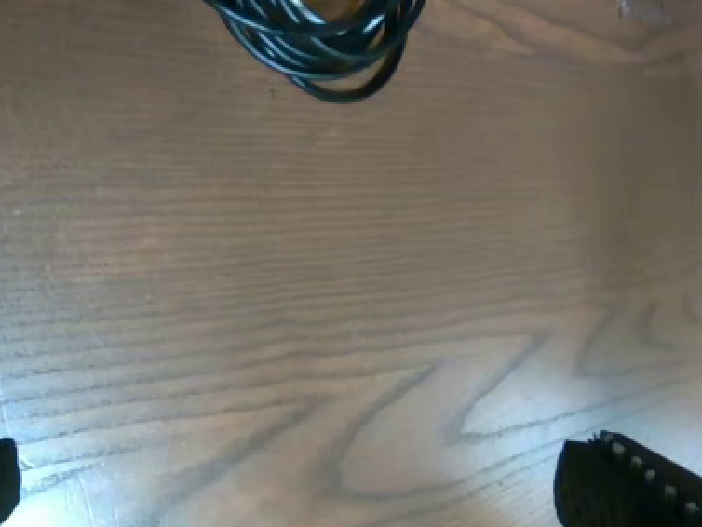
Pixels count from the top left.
**Looking at this photo, what's the depth of point 570,166?**
424 mm from the camera.

**How far off is point 412,114 from whoever took this picture?**
Approximately 321 mm.

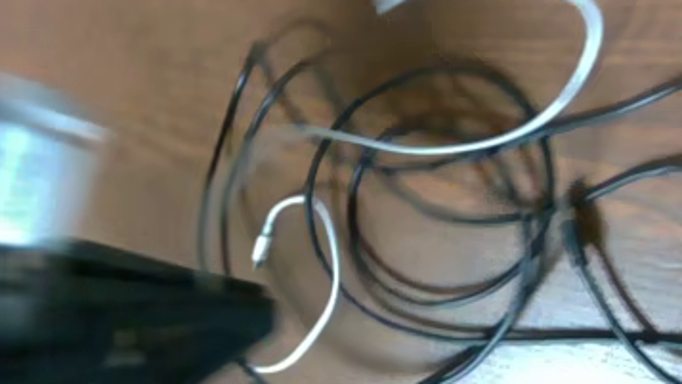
**Looking at this photo, what's the depth of point 205,56?**
453 mm from the camera.

**How far off is point 604,266 from whoever took this picture?**
Approximately 288 mm.

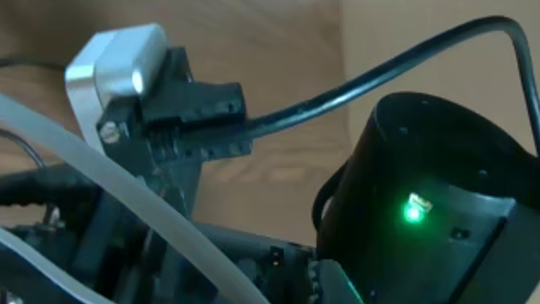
**Looking at this photo, what's the depth of point 229,79?**
733 mm from the camera.

**How far off is point 269,40 from whoever took this picture?**
Approximately 818 mm.

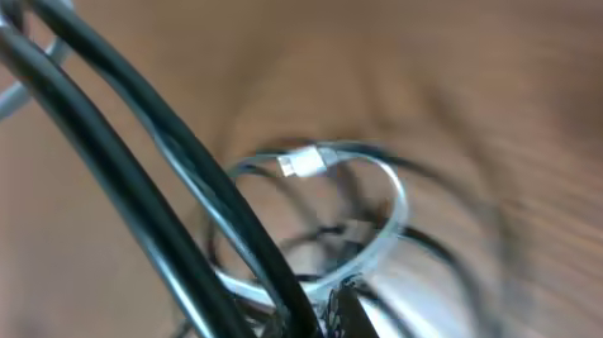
**Looking at this photo, what's the depth of point 82,257?**
357 mm from the camera.

**How far off is point 350,337 from whoever took this picture?**
Approximately 71 mm.

